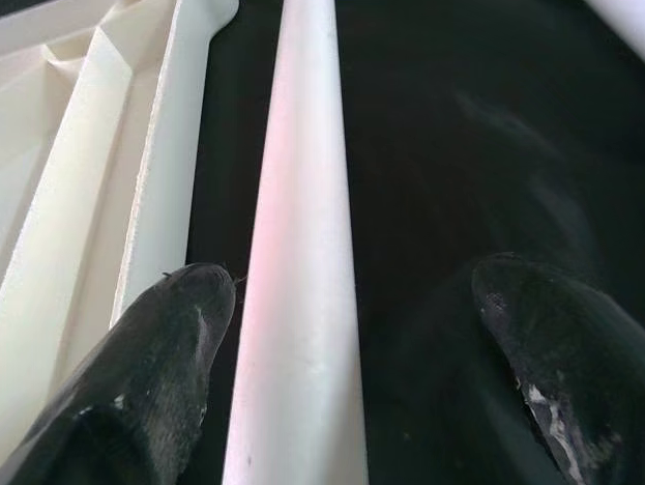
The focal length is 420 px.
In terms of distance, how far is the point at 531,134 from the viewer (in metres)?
0.14

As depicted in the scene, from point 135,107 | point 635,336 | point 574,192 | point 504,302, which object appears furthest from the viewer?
point 135,107

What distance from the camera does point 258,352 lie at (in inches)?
3.88

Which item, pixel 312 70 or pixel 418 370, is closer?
pixel 418 370

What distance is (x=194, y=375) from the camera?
72 mm

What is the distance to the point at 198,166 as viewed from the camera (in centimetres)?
18.0

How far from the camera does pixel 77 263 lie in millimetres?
170

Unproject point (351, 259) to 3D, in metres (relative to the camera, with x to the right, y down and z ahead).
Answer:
(0.008, 0.005, 0.119)

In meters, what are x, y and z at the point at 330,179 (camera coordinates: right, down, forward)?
(0.002, -0.019, 0.126)

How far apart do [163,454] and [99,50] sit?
22.2 centimetres

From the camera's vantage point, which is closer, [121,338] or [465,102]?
[121,338]

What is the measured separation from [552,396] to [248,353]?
0.06m

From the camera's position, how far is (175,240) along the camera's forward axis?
0.15 meters

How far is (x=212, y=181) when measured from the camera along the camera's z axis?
17.2 cm

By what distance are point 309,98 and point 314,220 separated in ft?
0.16

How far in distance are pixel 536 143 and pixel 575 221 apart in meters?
0.03

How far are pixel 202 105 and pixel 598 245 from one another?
17.4 cm

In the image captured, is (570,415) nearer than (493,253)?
Yes

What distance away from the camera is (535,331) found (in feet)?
0.26

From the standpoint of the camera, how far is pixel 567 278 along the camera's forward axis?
80 mm

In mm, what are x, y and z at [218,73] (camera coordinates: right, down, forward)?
(-53, -86, 213)

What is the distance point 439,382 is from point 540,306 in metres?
0.04

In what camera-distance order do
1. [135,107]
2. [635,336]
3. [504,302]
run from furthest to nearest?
1. [135,107]
2. [504,302]
3. [635,336]
